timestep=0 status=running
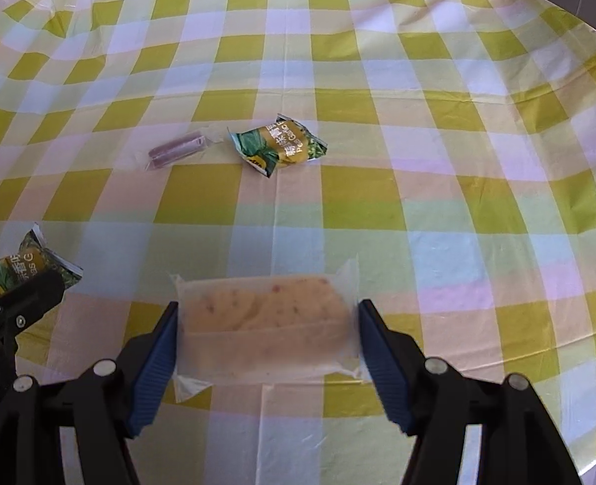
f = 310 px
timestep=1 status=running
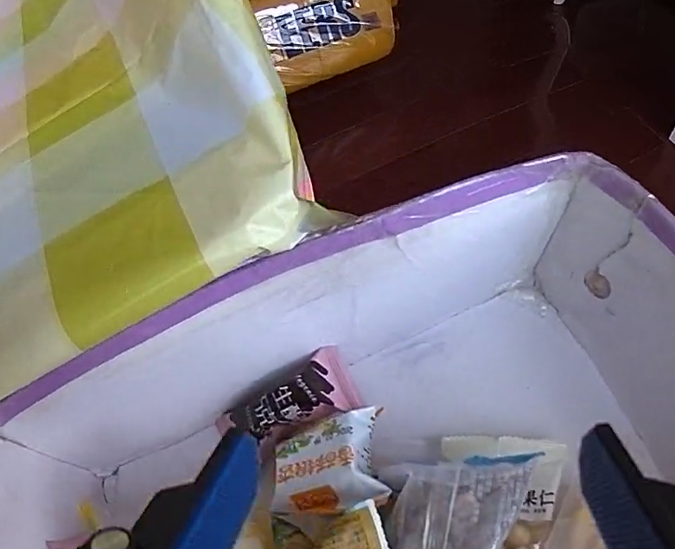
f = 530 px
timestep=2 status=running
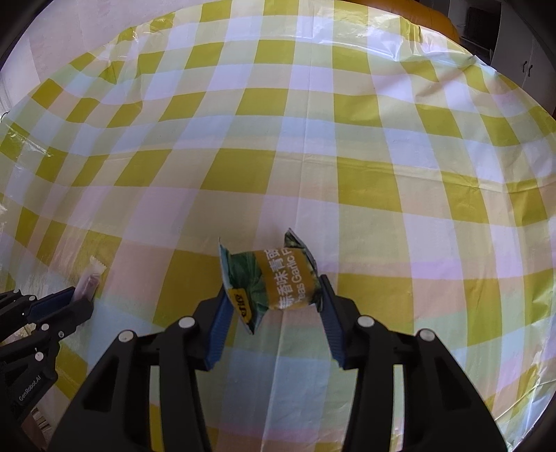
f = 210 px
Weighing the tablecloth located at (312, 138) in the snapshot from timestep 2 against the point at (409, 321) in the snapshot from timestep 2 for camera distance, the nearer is the point at (409, 321) in the snapshot from timestep 2.
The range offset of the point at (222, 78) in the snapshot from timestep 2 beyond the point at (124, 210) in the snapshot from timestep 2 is 79 millimetres.
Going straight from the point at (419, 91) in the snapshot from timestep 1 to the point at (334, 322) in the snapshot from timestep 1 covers 931 millimetres.
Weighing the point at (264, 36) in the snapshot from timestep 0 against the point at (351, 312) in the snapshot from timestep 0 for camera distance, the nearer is the point at (351, 312) in the snapshot from timestep 0.
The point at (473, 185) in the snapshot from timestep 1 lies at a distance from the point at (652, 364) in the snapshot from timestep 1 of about 132 millimetres.
